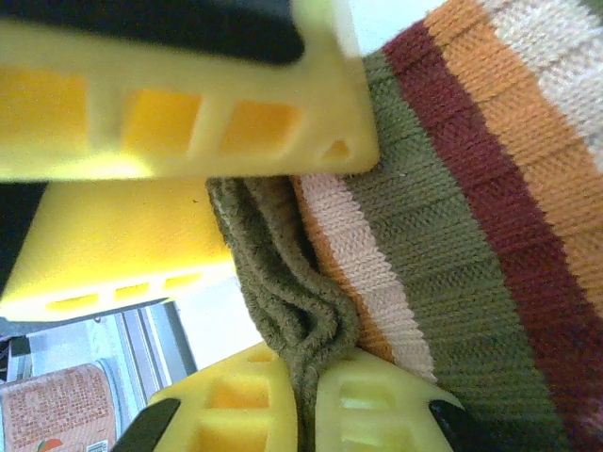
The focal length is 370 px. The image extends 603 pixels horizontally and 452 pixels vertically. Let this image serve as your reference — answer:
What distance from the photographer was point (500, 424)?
2.58 inches

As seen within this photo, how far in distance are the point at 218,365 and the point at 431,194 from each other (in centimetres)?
5.4

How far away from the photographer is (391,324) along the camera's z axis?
0.240ft

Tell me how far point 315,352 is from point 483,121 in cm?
5.2

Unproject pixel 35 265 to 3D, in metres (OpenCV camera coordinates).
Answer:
(-0.052, 0.008, 0.072)

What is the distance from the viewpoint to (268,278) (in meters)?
0.075

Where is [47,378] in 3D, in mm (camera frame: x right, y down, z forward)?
(-167, 101, 243)

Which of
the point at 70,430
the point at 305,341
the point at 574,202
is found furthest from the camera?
the point at 70,430

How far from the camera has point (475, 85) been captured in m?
0.060

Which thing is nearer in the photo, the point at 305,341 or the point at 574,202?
the point at 574,202

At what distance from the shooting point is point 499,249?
61 millimetres

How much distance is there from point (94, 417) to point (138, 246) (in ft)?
0.712

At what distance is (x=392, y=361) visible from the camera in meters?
0.076

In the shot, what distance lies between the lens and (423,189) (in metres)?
0.066

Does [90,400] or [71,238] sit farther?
[90,400]

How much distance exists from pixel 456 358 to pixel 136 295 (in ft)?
0.219

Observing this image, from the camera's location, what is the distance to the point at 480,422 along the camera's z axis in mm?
68

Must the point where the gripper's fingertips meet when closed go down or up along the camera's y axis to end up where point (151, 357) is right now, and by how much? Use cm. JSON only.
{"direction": "down", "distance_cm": 4.1}

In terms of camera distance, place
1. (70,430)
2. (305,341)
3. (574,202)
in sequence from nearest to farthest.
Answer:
1. (574,202)
2. (305,341)
3. (70,430)

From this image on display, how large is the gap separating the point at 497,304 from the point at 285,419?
4.0 centimetres

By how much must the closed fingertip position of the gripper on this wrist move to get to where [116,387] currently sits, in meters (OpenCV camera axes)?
(-0.125, 0.075, 0.153)

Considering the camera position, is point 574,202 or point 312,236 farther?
point 312,236

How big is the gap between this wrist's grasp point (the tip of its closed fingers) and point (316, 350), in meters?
0.022

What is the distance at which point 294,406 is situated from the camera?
0.063 metres

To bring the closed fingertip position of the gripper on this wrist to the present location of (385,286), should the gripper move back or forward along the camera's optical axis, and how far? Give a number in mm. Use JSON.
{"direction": "back", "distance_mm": 22}

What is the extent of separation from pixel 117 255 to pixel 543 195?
80 mm

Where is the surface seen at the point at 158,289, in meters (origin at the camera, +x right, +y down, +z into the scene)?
(-0.032, 0.014, 0.084)
